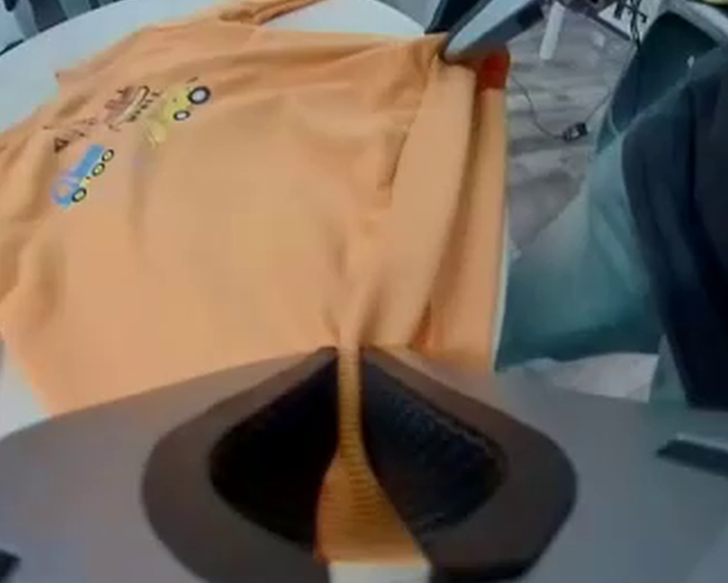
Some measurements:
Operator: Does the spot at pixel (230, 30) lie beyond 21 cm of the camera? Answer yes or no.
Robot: yes
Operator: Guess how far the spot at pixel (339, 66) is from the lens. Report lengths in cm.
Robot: 22.2 cm
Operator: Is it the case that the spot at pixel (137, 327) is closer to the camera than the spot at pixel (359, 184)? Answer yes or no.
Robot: yes
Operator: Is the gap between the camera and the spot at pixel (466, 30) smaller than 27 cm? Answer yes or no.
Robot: yes
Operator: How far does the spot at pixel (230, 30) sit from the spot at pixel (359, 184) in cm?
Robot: 28.3 cm
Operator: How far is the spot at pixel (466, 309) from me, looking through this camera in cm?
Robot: 15.6 cm
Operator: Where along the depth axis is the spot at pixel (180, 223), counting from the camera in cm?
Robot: 16.5 cm
